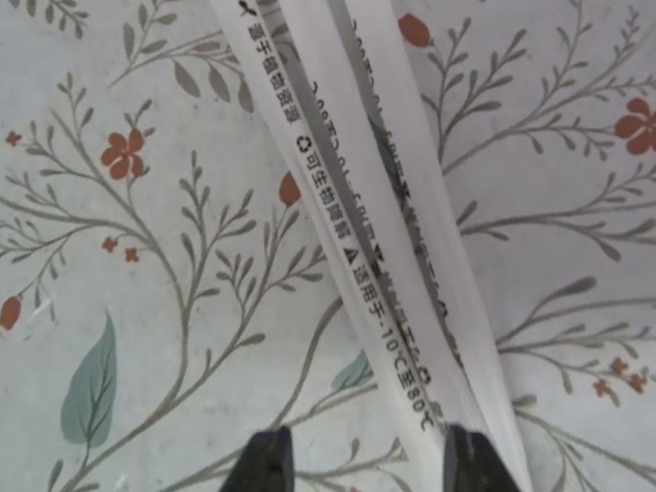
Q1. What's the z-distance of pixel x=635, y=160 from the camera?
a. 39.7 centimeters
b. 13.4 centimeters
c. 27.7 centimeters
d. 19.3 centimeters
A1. b.

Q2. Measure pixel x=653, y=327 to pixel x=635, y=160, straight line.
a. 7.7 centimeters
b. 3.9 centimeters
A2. b.

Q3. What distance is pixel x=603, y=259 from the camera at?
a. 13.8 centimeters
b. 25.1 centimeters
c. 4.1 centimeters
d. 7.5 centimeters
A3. a.

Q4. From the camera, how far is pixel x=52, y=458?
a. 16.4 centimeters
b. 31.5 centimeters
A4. a.

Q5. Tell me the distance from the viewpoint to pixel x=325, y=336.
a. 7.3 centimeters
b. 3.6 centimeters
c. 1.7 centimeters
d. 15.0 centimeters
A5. d.

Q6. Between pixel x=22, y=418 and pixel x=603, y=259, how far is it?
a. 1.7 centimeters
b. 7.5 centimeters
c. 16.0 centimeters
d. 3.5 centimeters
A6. c.

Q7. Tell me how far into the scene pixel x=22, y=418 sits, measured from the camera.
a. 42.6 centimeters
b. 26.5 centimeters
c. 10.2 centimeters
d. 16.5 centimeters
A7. d.

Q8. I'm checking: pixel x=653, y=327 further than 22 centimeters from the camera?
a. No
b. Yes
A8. a.

